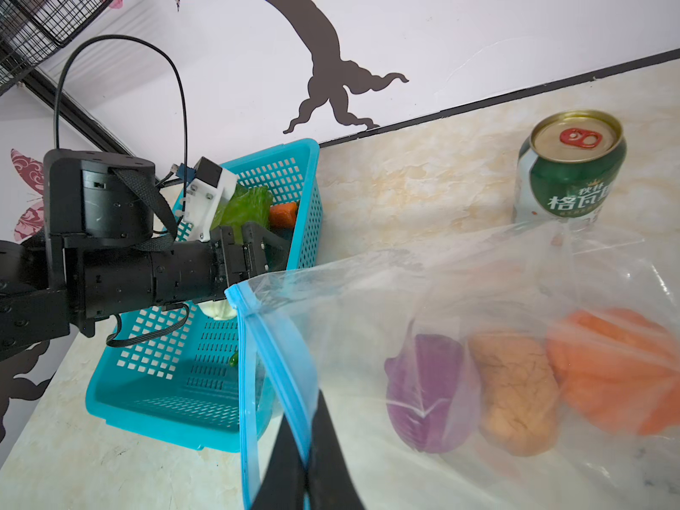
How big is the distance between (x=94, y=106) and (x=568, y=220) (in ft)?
2.861

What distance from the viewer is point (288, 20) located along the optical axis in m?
0.422

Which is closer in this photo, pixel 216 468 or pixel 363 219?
pixel 216 468

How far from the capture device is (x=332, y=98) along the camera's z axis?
0.516 metres

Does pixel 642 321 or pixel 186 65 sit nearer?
pixel 642 321

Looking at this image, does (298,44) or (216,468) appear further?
(298,44)

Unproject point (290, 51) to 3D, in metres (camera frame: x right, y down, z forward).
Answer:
(-0.084, -0.319, 0.458)

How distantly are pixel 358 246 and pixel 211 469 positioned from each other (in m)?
0.310

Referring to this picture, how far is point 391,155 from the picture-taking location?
0.467 meters

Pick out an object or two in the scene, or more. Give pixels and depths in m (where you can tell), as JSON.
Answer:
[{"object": "carrot", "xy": [284, 211], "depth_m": 0.415}, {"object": "purple onion", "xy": [426, 394]}, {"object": "light blue zipper", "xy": [284, 366]}]

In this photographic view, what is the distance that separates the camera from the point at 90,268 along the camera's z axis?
19.3cm

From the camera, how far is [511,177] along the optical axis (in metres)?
0.374

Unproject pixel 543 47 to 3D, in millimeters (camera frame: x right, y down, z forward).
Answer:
(278, -269, 421)

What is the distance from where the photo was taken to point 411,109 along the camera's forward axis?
0.510 m

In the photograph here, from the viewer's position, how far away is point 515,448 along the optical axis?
0.221 meters

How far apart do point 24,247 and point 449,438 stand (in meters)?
0.346

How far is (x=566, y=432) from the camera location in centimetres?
22.1

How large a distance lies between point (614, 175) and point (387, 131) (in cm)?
34.6
